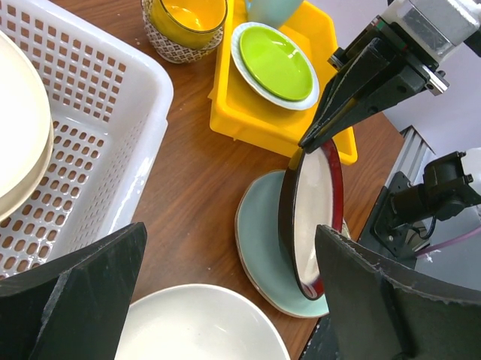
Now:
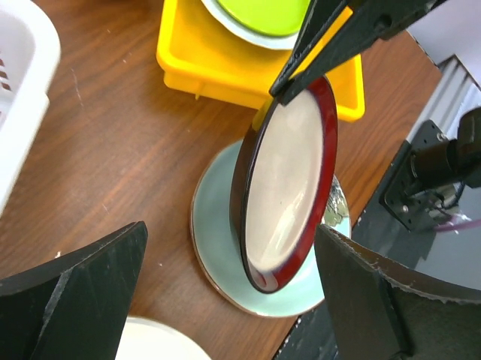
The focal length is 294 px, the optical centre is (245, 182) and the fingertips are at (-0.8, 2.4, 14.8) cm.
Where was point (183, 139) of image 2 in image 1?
[224, 170]
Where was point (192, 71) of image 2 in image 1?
[239, 118]
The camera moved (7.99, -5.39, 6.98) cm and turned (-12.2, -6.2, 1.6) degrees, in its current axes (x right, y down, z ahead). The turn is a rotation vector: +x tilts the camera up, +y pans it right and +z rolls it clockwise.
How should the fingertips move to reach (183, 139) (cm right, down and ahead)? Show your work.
Match in image 1: (224, 170)
Lens distortion: small
With the camera's turn undone = (224, 170) rotated by (12.2, 6.2, -1.6) degrees = (255, 106)
Disparity in x = 255 − 183 = 72 px
Pixels from centre = 255 − 245 = 10 px
Depth = (focal length × move right − pixels from centre × move ahead) ÷ disparity = (294 × 7.99 − 10 × 6.98) ÷ 72 = (2349.06 − 69.8) ÷ 72 = 2279.26 ÷ 72 = 31.7 cm
Right of the camera = (x − centre x) × depth ÷ focal length = (183 − 245) × 31.7 ÷ 294 = -6.7 cm
Down from the camera = (y − centre y) × depth ÷ focal length = (139 − 182) × 31.7 ÷ 294 = -4.6 cm
From the fingertips = (right, down, depth) − fingertips = (-6.7, -4.6, 31.7) − (-0.8, 2.4, 14.8) = (-5.9, -7.0, 16.9) cm
Between the fingers? no
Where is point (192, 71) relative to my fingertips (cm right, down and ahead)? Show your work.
Match in image 1: (239, 118)
Lens distortion: small
With the camera's turn undone = (239, 118) rotated by (12.2, 6.2, -1.6) degrees = (269, 47)
Disparity in x = 269 − 192 = 77 px
Pixels from centre = 269 − 245 = 24 px
Depth = (focal length × move right − pixels from centre × move ahead) ÷ disparity = (294 × 7.99 − 24 × 6.98) ÷ 77 = (2349.06 − 167.52) ÷ 77 = 2181.54 ÷ 77 = 28.3 cm
Right of the camera = (x − centre x) × depth ÷ focal length = (192 − 245) × 28.3 ÷ 294 = -5.1 cm
Down from the camera = (y − centre y) × depth ÷ focal length = (71 − 182) × 28.3 ÷ 294 = -10.7 cm
From the fingertips = (right, down, depth) − fingertips = (-5.1, -10.7, 28.3) − (-0.8, 2.4, 14.8) = (-4.3, -13.1, 13.5) cm
Between the fingers? no
